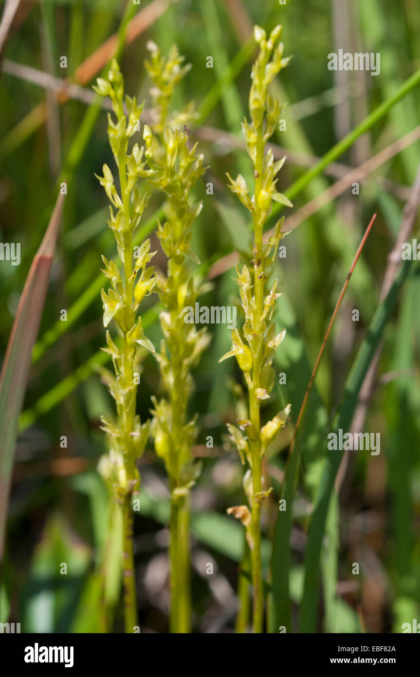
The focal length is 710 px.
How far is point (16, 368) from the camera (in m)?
0.087
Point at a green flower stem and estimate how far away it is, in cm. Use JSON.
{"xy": [126, 319], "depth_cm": 7.7}
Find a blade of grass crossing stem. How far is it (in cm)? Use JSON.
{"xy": [335, 456], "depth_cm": 8.7}
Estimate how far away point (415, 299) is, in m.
0.122
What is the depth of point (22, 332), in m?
0.087
